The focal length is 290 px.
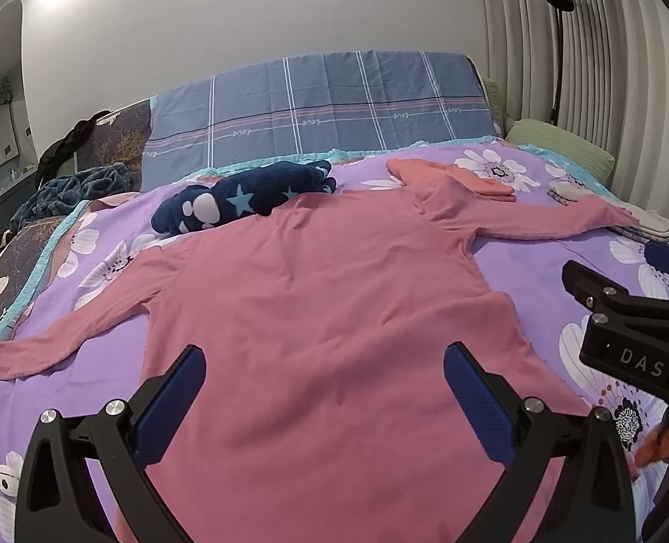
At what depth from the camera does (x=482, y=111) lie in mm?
1010

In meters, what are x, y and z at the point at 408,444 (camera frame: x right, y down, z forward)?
(0.054, 0.125, 0.176)

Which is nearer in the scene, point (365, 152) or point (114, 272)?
point (114, 272)

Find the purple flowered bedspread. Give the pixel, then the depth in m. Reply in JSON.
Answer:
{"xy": [534, 269], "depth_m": 0.291}

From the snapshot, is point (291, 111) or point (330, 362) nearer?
point (330, 362)

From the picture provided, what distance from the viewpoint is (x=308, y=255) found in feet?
1.191

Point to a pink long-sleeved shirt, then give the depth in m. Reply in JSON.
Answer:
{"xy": [320, 316], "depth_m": 0.283}

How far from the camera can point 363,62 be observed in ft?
3.172

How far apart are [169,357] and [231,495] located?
15.5cm

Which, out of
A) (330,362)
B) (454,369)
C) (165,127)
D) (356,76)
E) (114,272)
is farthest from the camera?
(356,76)

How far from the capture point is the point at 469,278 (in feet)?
0.994

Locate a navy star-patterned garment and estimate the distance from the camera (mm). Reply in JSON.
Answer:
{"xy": [241, 195], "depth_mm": 478}

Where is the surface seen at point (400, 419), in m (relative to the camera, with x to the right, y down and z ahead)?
(0.050, 0.112, 0.192)

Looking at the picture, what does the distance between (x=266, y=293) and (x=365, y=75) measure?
107.8 cm

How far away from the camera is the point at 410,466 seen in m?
0.162

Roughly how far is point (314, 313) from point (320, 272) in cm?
6.5

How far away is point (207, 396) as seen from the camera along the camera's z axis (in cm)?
21.2

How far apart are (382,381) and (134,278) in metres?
0.376

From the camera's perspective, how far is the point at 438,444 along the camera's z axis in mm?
172

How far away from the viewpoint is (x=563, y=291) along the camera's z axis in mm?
255
